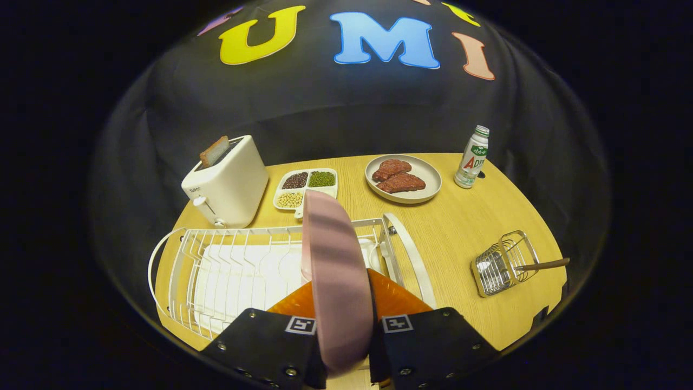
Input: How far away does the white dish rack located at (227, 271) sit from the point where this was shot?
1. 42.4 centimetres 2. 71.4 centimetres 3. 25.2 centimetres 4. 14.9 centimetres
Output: 3
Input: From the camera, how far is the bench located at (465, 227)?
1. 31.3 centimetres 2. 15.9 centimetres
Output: 1
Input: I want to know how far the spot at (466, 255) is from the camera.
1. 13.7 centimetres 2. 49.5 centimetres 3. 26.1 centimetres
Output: 3
